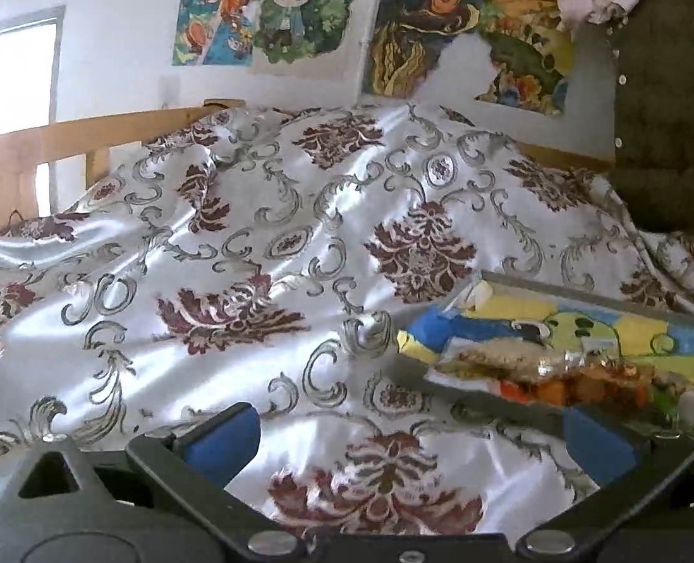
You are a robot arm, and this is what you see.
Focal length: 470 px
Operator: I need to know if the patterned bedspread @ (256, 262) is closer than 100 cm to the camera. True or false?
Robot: True
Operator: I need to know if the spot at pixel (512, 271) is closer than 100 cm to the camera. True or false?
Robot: True
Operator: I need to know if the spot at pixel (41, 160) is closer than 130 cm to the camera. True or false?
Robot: True
